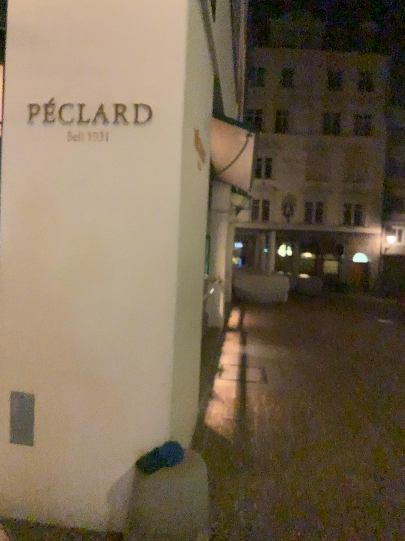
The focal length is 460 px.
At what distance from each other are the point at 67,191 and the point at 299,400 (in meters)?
3.40

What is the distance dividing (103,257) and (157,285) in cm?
33

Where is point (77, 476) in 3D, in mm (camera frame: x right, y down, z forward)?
(-682, 1120, 2512)

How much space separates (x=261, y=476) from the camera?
10.5 feet

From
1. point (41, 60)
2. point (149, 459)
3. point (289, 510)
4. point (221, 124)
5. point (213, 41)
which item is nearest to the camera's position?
point (149, 459)

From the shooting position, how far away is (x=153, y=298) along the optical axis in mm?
2404

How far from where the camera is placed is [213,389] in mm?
4833

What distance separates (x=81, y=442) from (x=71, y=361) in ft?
1.45

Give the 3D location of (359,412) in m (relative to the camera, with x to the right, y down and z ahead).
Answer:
(1.59, 1.44, 4.67)

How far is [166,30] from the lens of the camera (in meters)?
2.30

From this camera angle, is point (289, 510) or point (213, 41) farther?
point (213, 41)

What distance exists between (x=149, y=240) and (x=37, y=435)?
125cm

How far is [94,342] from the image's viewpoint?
246cm

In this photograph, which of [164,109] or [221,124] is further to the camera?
[221,124]

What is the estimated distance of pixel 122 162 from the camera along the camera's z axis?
7.81 feet

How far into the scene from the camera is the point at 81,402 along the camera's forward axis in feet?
8.15

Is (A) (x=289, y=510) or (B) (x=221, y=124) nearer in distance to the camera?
(A) (x=289, y=510)

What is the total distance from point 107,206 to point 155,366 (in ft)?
2.88

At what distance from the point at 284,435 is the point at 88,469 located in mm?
1954

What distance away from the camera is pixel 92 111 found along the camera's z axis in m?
2.39

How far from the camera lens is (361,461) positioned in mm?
3598

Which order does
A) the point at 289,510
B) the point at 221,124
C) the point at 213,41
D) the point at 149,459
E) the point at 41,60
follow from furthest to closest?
1. the point at 221,124
2. the point at 213,41
3. the point at 289,510
4. the point at 41,60
5. the point at 149,459

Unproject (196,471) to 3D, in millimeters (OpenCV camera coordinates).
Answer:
(-32, 1024, 2345)
